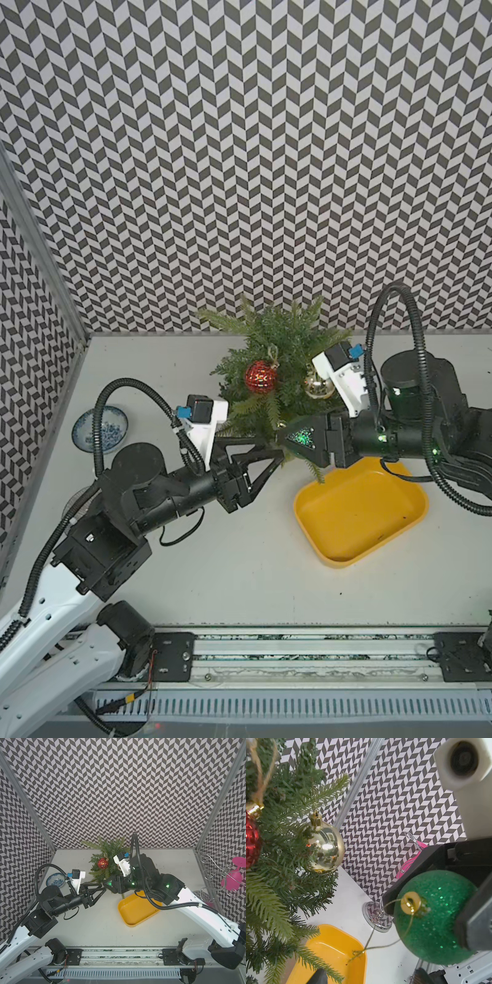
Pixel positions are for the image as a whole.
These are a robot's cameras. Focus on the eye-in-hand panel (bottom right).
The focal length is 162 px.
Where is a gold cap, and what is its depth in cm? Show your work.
Position in the image: (411, 902)
Endpoints: (407, 914), (420, 897)
Size in pixels = √((420 − 407)² + (914 − 897)²) = 21 px
Real size ≈ 1.2 cm
Depth = focal length × real size ÷ size in pixels = 162 × 1.2 ÷ 21 = 9.3 cm
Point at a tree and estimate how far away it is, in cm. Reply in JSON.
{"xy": [272, 900], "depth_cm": 13.7}
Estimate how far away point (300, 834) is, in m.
0.168
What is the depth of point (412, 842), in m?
0.717
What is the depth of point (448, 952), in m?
0.091
